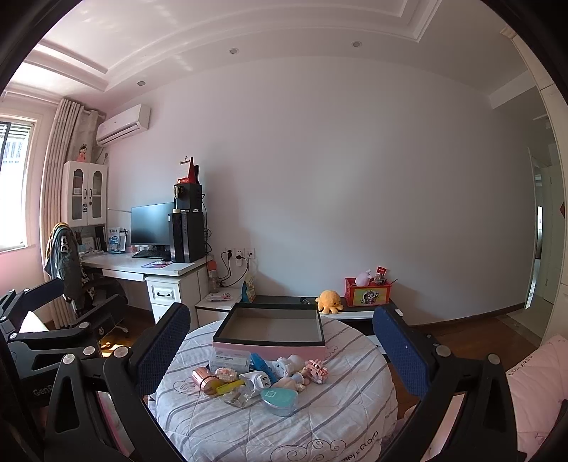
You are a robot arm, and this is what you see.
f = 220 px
**Question:** Pick the farther one: the copper tube at (202, 379) or the yellow plush at (328, 302).
**Answer:** yellow plush

**Question:** Pick the farther one: the red box at (367, 291) or the white charger at (257, 381).
**Answer:** red box

**Question:** Pick the farther one: the striped cloth at (337, 419) or the open pink box at (272, 331).
**Answer:** open pink box

**Question:** Pick the farther one: the teal heart-shaped case at (279, 401) or point (334, 324).
**Answer:** point (334, 324)

**Question:** Pick the farther one: point (184, 101) or point (303, 356).
**Answer:** point (184, 101)

**Question:** Pick the farther one: point (347, 331) or point (432, 105).
**Answer:** point (432, 105)

**Question:** What's the depth to point (291, 100)? (in inches) Leave out the unit.
**Answer:** 62.7

